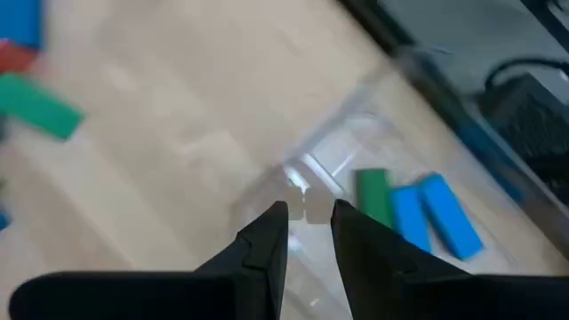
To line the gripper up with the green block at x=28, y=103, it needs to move 9in left.
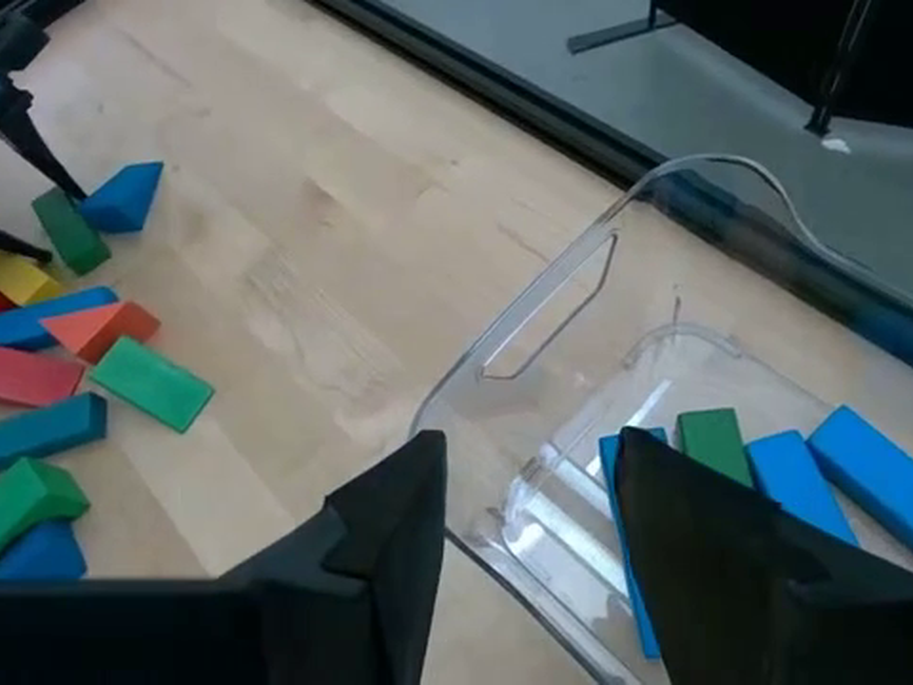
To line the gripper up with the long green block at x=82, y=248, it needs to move 11in left.
